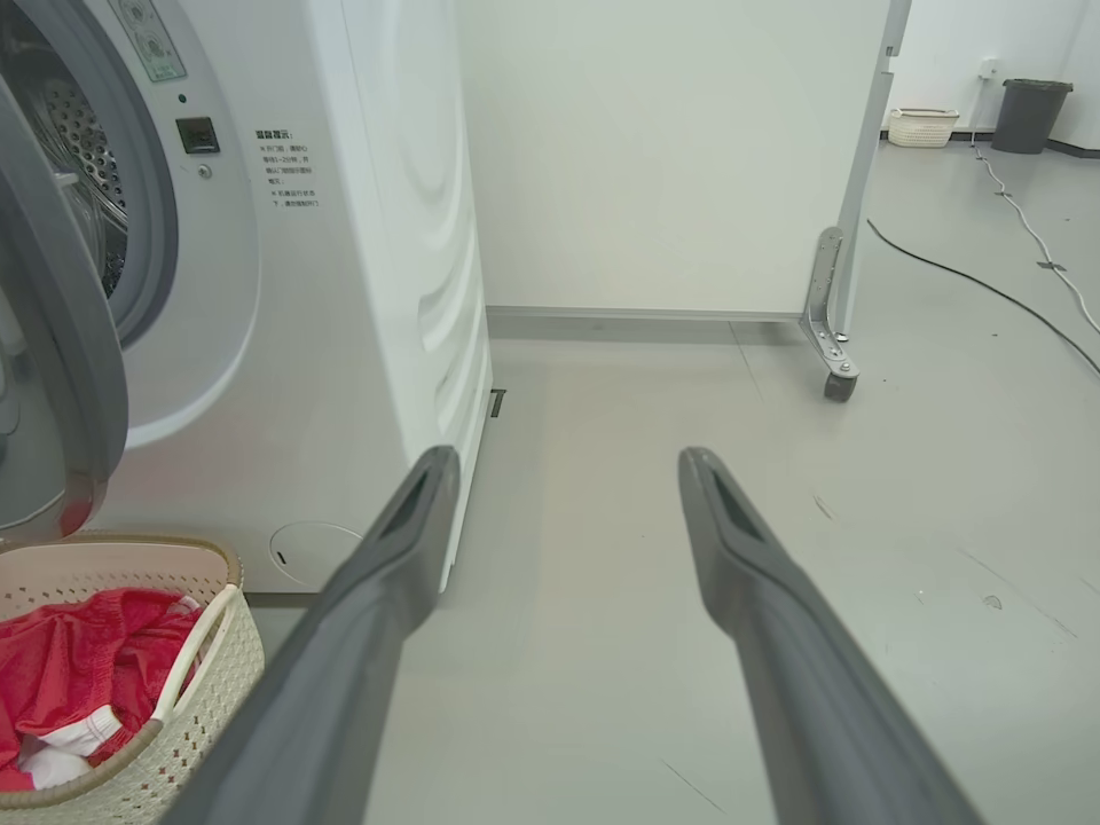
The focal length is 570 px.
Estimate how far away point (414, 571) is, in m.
0.081
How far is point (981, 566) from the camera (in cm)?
61.3
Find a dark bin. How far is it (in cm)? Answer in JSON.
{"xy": [1027, 114], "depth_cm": 232.9}
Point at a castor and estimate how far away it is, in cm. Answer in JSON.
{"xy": [833, 377], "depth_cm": 86.5}
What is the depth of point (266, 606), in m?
0.577
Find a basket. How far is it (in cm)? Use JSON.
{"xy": [204, 675], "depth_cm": 39.1}
